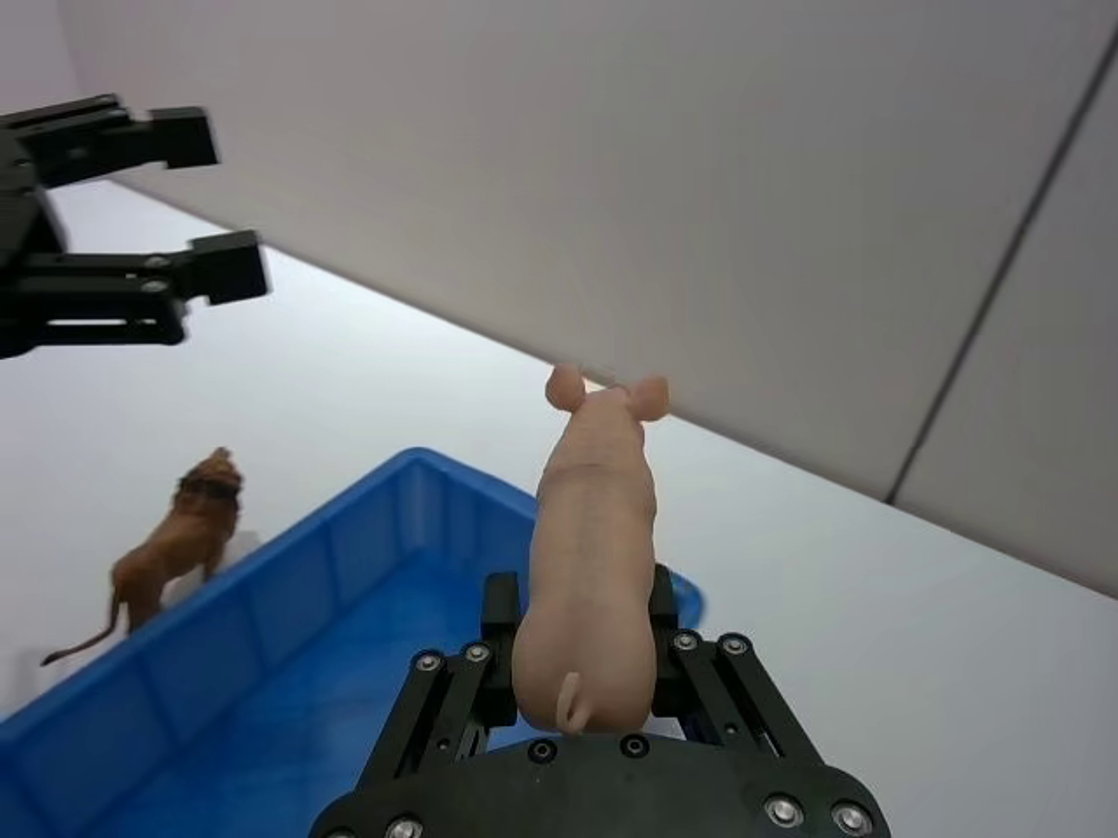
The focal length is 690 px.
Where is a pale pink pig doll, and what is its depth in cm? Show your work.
Location: (594, 507)
Opposite edges: (532, 547), (654, 553)
Size in pixels = √((654 - 532)² + (553 - 547)²) = 122 px
Physical size ≈ 2.8 cm
Depth = focal length · physical size / size in pixels = 690 · 2.8 / 122 = 15.8 cm
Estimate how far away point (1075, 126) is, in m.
0.349
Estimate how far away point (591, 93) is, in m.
0.482
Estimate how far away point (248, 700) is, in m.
0.319
